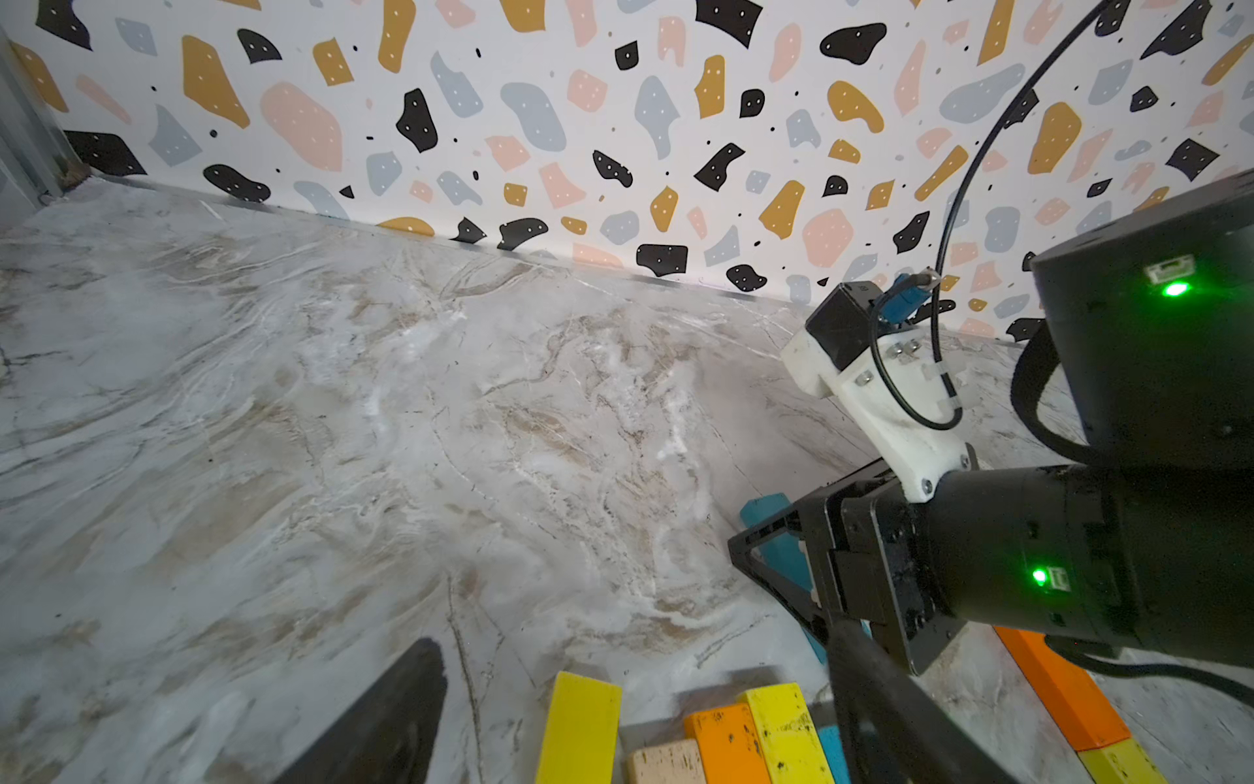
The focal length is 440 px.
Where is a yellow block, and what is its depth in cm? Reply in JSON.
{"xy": [581, 730], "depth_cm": 18.3}
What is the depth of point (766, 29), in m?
0.346
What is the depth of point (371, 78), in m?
0.348
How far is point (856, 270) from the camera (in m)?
0.499
